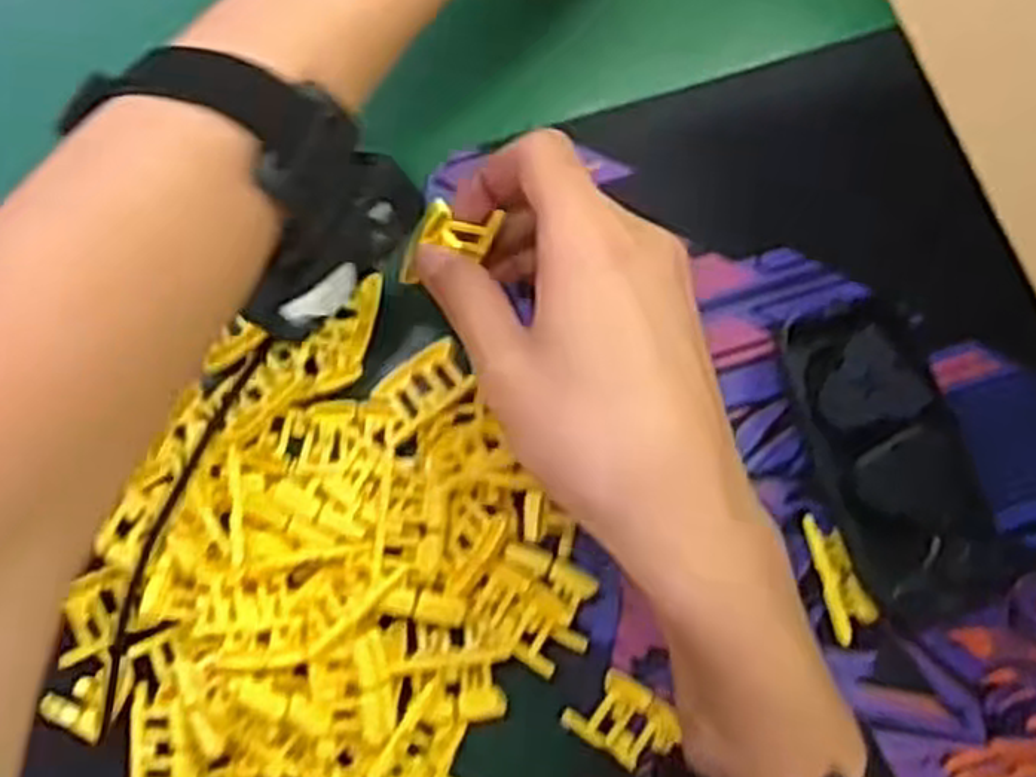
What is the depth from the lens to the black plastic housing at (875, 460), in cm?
39.3
